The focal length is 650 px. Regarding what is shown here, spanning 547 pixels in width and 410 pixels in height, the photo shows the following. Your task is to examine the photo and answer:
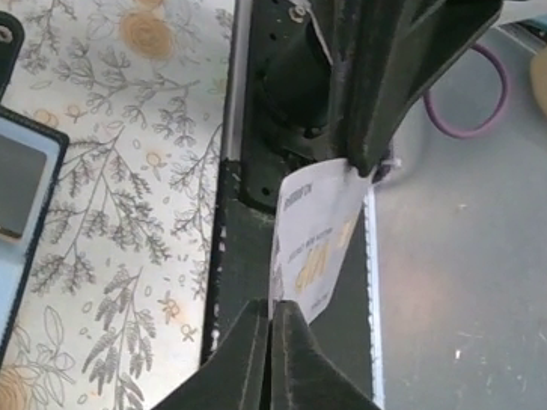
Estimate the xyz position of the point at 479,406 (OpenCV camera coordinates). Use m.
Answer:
(0.153, 0.149, 0.471)

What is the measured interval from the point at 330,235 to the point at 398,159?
376mm

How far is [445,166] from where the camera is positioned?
1.893 ft

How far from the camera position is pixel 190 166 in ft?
1.370

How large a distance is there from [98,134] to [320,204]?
0.257 m

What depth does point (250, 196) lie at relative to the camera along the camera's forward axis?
16.68 inches

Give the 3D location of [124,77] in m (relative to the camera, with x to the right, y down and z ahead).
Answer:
(-0.095, -0.081, 0.418)

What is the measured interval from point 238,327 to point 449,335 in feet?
1.317

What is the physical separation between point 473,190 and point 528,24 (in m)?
0.297

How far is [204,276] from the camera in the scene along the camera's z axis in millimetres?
388

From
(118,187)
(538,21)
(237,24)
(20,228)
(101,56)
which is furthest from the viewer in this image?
(538,21)

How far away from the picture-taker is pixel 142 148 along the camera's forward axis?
40.2cm

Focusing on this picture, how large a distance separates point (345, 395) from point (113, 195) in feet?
1.014

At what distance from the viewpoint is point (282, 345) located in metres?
0.107

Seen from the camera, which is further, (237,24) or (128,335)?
(237,24)

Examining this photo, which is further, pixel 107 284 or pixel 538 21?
pixel 538 21

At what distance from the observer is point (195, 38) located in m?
0.470

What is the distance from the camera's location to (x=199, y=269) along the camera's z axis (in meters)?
0.388

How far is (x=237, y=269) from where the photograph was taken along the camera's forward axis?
1.318 ft

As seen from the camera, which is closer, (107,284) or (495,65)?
(107,284)

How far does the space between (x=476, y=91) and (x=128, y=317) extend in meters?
0.463

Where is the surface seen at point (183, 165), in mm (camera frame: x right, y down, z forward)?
(-57, -25, 414)

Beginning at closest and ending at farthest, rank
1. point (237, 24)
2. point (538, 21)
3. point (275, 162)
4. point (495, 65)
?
point (275, 162)
point (237, 24)
point (495, 65)
point (538, 21)
